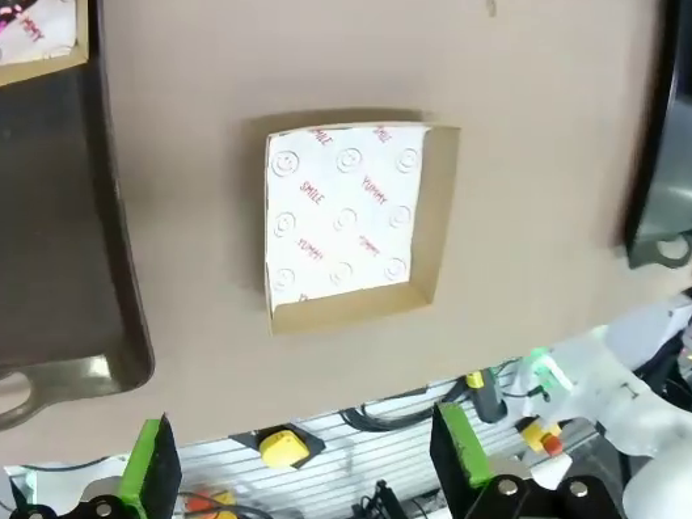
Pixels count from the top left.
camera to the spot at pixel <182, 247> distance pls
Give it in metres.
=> 0.296
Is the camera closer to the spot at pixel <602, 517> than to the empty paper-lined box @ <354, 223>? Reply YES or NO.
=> YES.
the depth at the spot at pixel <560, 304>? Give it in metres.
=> 0.504
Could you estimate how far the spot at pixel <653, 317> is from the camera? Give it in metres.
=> 1.725
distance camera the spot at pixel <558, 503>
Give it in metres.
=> 0.092
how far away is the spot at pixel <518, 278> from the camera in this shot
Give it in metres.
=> 0.449
